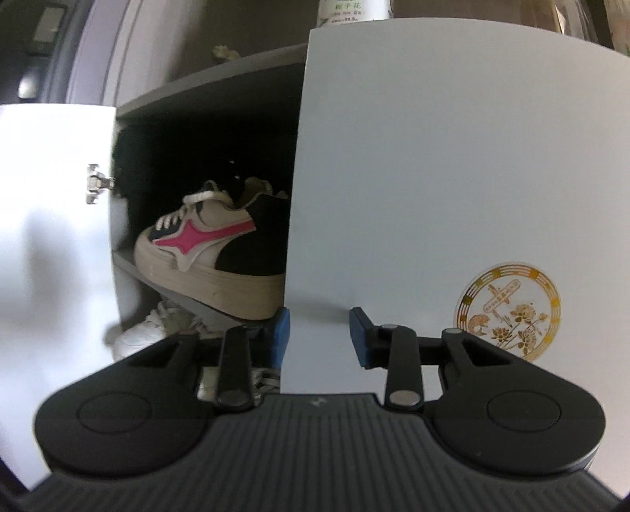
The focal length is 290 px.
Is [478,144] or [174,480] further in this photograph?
[478,144]

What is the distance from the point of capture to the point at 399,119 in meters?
0.140

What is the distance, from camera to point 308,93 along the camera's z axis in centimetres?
15.9

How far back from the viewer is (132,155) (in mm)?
357

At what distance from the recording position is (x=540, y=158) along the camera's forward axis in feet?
0.372

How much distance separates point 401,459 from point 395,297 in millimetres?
116

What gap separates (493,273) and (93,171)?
46.7cm

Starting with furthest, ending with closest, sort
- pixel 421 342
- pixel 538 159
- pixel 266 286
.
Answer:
pixel 266 286, pixel 538 159, pixel 421 342

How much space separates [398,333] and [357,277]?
6.7 cm

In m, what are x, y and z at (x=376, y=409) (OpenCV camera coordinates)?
(0.012, 0.033, 0.055)

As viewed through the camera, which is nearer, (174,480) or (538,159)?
(174,480)

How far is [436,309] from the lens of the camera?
0.145 meters

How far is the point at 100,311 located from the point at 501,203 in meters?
0.504

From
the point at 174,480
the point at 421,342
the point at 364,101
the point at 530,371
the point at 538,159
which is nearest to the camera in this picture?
the point at 174,480

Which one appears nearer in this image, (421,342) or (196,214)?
(421,342)

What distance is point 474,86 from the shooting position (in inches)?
4.78

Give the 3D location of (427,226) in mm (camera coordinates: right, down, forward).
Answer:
(54, -14, 143)

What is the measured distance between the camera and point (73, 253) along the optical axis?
31.1 cm

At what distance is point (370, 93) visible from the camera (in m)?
0.144

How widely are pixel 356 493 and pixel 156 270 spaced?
0.301m

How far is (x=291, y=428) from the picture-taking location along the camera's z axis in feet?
0.162

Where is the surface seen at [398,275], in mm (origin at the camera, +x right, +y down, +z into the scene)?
(41, 12, 152)

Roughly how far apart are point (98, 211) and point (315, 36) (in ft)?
1.232
